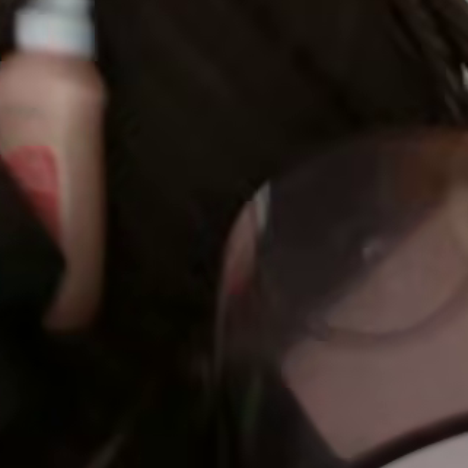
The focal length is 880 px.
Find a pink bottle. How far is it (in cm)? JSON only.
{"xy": [50, 140], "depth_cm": 30.0}
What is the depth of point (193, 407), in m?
0.11
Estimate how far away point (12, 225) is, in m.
0.28
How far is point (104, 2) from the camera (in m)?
0.33
